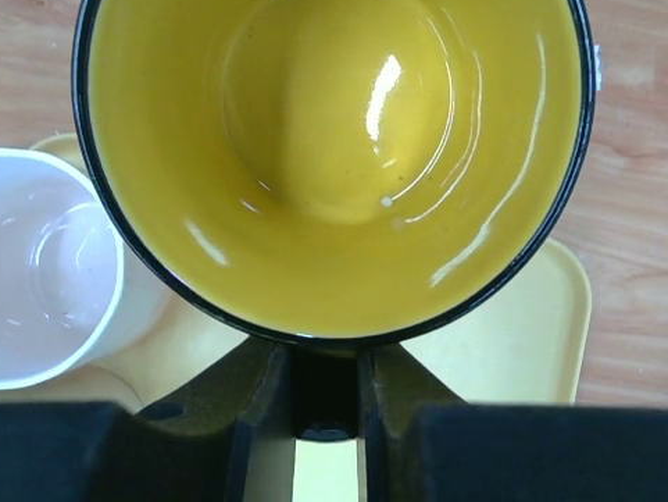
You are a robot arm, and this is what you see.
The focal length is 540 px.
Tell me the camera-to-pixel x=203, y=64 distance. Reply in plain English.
Looks like 11.9 cm.
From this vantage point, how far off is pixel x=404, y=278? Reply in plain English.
Looks like 11.0 cm.
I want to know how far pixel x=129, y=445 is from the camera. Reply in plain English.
Its depth is about 3.8 cm.
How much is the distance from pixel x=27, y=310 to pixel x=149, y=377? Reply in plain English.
It's about 6.8 cm.
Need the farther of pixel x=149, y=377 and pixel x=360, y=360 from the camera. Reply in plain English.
Looks like pixel x=149, y=377.
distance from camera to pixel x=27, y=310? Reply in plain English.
Maybe 27.1 cm.
